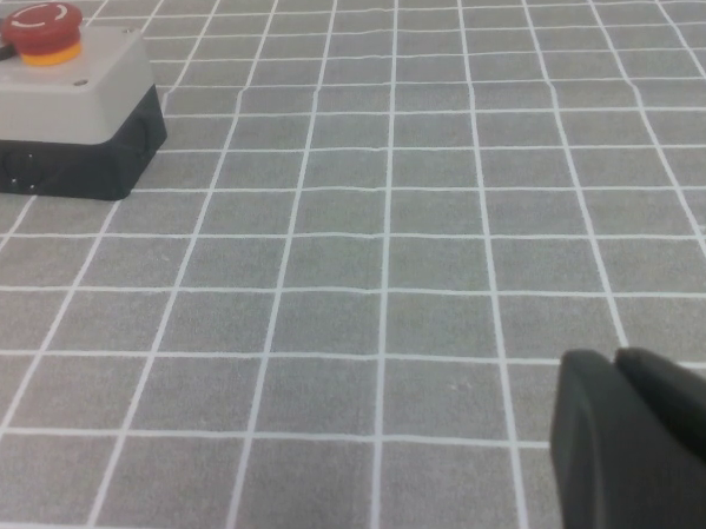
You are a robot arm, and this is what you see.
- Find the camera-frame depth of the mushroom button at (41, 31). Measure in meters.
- 0.342 m.
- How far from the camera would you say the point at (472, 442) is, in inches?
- 10.2 in.
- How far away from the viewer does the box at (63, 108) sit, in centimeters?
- 34.5 cm.
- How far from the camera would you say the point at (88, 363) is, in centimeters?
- 29.7 cm.
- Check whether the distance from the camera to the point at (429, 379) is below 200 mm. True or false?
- False.
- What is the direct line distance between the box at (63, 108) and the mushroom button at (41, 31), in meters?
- 0.038 m.
